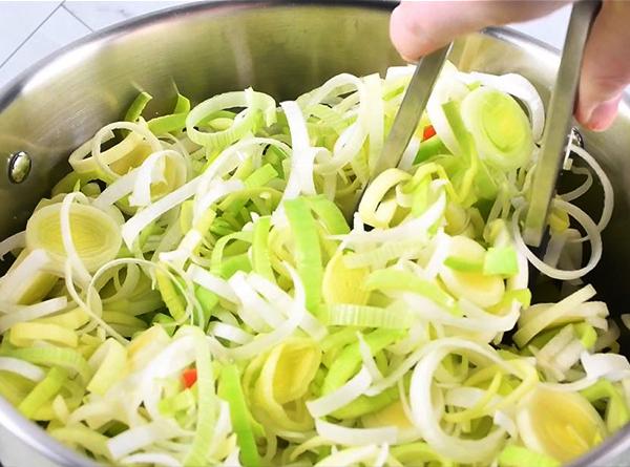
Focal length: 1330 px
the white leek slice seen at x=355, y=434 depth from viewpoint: 43.7 cm.
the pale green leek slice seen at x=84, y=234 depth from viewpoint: 50.2 cm.
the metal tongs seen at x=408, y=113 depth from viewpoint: 47.7 cm.
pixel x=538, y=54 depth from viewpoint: 52.3 cm.
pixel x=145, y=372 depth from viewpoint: 44.7 cm.
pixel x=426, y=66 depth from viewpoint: 46.0 cm.
